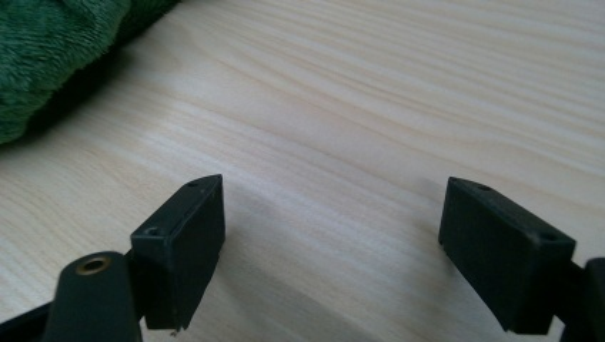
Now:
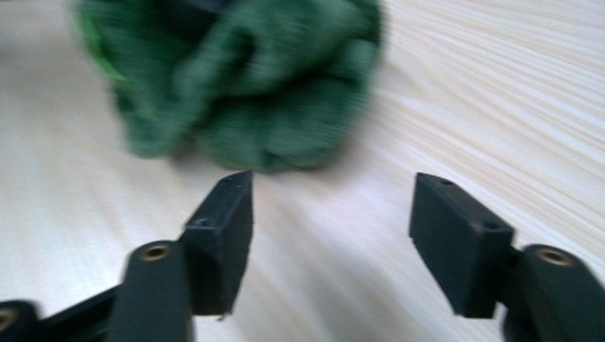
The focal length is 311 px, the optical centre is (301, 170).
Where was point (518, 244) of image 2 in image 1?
[273, 227]
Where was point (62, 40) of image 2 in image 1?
out of view
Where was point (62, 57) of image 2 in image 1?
out of view
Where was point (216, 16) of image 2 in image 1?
moved
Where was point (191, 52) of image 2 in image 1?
moved
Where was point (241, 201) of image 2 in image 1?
on the gripper
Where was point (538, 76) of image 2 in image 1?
[308, 21]
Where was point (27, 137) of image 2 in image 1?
out of view
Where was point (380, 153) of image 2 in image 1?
[112, 150]
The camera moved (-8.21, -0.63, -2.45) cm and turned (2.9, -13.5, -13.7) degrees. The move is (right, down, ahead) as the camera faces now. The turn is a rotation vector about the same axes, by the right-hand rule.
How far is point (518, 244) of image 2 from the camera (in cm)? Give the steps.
Same point in image 1: (273, 227)
Lens distortion: small
Without the rotation = (273, 227) rotated by (-2.9, 13.5, 13.7) degrees = (331, 244)
Parallax in x = 331 - 518 = -187 px
Pixels from centre = 331 - 301 = 30 px
Depth = (focal length · move right - pixels from centre · move ahead) / parallax = (311 · (-8.21) - 30 · (-2.45)) / (-187) = (-2553.31 - (-73.5)) / (-187) = -2479.81 / (-187) = 13.3 cm
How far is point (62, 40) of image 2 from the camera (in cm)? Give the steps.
Same point in image 1: out of view, so can't triangulate
Depth by eye ≈ 24.0 cm
